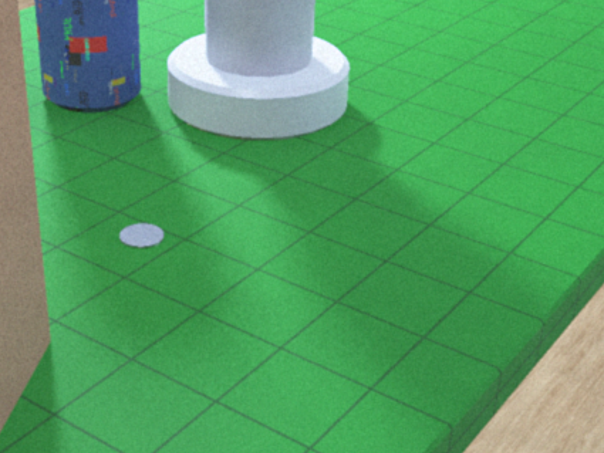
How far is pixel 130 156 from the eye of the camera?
2.125ft

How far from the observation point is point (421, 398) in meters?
0.457

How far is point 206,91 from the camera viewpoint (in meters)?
0.664

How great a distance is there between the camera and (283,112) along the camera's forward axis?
0.665 meters

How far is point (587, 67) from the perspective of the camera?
813 millimetres

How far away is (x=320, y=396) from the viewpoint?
455mm

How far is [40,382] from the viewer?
1.487 ft
